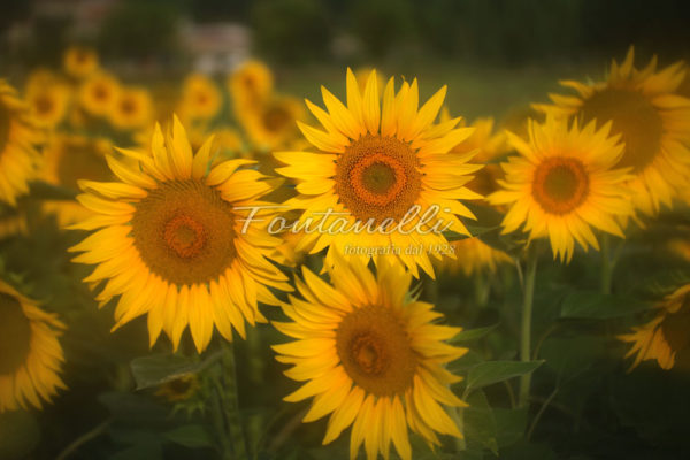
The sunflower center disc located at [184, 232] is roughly 4.0 inches across.
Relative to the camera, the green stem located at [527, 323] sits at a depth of 38.2 inches.
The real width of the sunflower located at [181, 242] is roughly 8.2 inches.
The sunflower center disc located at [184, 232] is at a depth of 35.0 inches.
